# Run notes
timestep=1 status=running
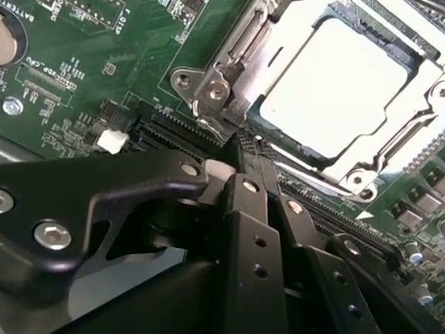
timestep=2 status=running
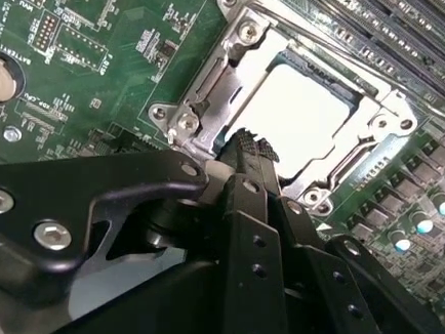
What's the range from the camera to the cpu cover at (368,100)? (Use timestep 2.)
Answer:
About 0.169 meters.
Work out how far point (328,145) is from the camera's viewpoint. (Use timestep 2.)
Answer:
Its depth is about 0.180 meters.
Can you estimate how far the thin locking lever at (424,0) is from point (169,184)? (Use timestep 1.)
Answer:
Close to 0.108 meters.
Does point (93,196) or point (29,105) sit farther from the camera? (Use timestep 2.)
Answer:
It would be point (29,105).
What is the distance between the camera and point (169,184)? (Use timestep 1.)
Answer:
Point (169,184) sits about 0.101 meters away.
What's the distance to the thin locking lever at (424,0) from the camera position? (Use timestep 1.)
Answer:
0.139 meters, roughly.
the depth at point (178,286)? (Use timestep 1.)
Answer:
Somewhere near 0.077 meters.
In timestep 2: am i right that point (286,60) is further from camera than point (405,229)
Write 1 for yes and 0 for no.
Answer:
0
